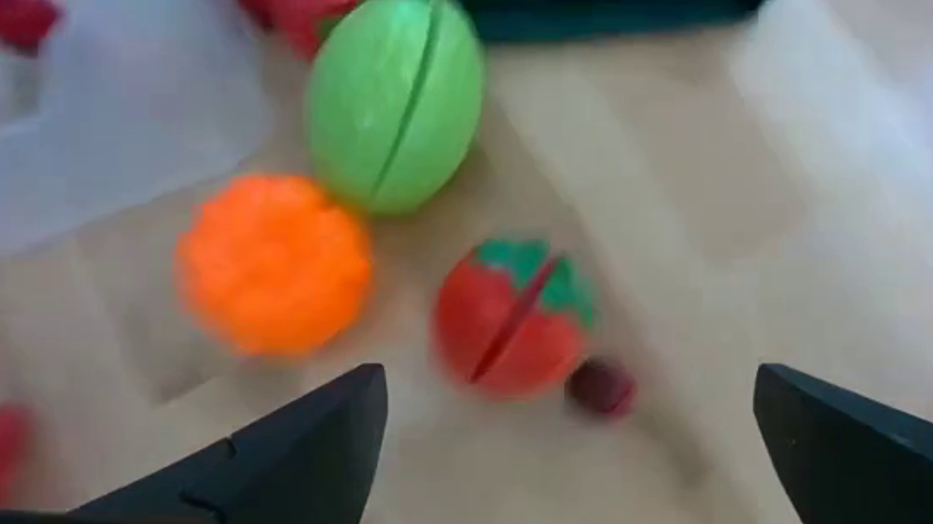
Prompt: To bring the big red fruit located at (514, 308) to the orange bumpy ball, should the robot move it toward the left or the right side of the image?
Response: left

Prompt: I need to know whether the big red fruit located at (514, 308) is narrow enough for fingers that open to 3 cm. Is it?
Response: No

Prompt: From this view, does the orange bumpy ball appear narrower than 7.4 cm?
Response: Yes

